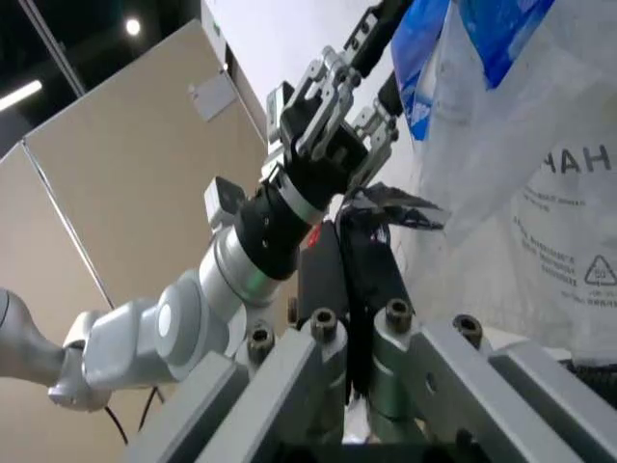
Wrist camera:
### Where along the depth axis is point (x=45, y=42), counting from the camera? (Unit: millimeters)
Close to 3296 mm.

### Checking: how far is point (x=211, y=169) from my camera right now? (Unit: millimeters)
Around 2280 mm.

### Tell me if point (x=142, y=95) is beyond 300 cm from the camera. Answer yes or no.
No

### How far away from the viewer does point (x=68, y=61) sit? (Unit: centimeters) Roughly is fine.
Depth: 377 cm.

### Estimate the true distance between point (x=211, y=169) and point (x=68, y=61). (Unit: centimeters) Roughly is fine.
Best guess: 291 cm.

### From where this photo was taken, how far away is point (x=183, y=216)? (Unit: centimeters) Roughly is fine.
About 222 cm.

